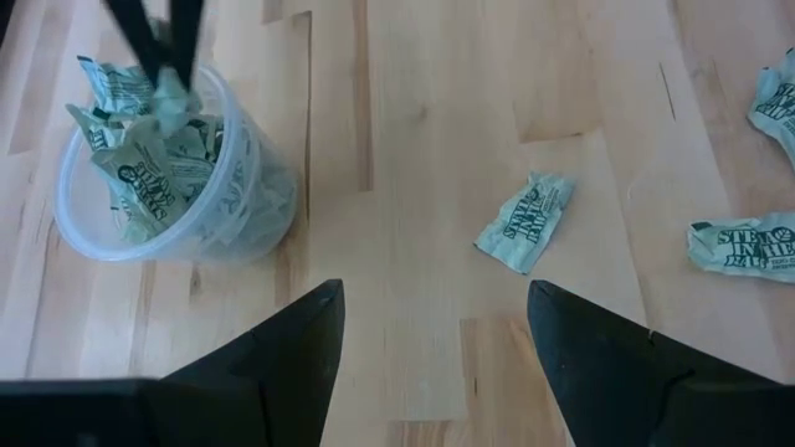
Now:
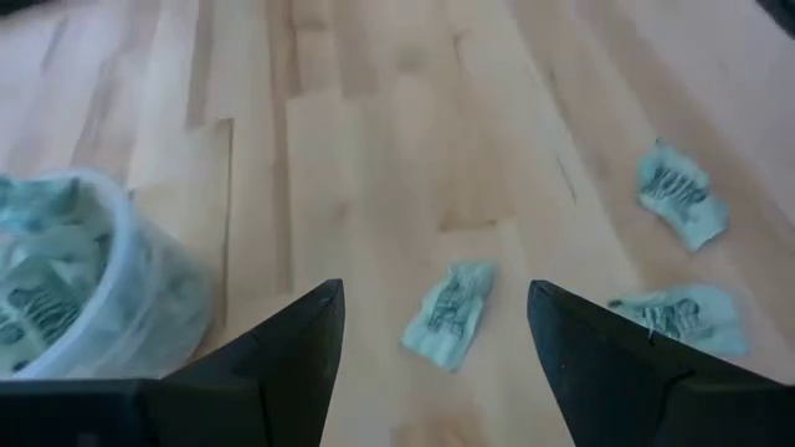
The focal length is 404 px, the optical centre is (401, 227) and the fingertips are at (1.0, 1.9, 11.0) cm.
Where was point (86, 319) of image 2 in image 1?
[204, 203]
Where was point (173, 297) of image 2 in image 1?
[264, 186]
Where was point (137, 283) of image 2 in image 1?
[241, 172]
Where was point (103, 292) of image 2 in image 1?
[217, 178]
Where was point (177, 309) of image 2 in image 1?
[269, 198]
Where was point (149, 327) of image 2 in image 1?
[250, 211]
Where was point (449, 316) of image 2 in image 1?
[526, 223]
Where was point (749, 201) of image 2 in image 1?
out of view
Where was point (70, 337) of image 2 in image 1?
[190, 218]
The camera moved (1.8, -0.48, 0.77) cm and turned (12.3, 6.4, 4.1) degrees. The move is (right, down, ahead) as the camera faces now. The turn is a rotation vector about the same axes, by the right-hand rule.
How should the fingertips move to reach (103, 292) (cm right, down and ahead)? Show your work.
In image 1: (217, 178)
Lens distortion: small
Without the rotation = (217, 178) rotated by (-12.3, -6.4, -4.1) degrees = (159, 281)
Disparity in x = 159 − 103 = 56 px
Pixels from centre = 159 − 401 = -242 px
Depth = (focal length × move right − pixels from centre × move ahead) ÷ disparity = (404 × 1.8 − (-242) × 0.77) ÷ 56 = (727.2 − (-186.34)) ÷ 56 = 913.54 ÷ 56 = 16.3 cm
Right of the camera ≈ -12.2 cm
Down from the camera ≈ 2.7 cm
Offset = (right, down, depth) − fingertips = (-12.2, 2.7, 16.3) − (1.0, 1.9, 11.0) = (-13.2, 0.8, 5.3) cm
If I closed now, would that point be between the fingertips? no
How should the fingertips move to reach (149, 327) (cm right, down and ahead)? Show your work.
In image 1: (250, 211)
Lens distortion: small
Without the rotation = (250, 211) rotated by (-12.3, -6.4, -4.1) degrees = (195, 313)
Disparity in x = 195 − 149 = 46 px
Pixels from centre = 195 − 401 = -206 px
Depth = (focal length × move right − pixels from centre × move ahead) ÷ disparity = (404 × 1.8 − (-206) × 0.77) ÷ 46 = (727.2 − (-158.62)) ÷ 46 = 885.82 ÷ 46 = 19.3 cm
Right of the camera ≈ -12.2 cm
Down from the camera ≈ 4.8 cm
Offset = (right, down, depth) − fingertips = (-12.2, 4.8, 19.3) − (1.0, 1.9, 11.0) = (-13.2, 2.9, 8.3) cm
If I closed now, would that point be between the fingertips? no
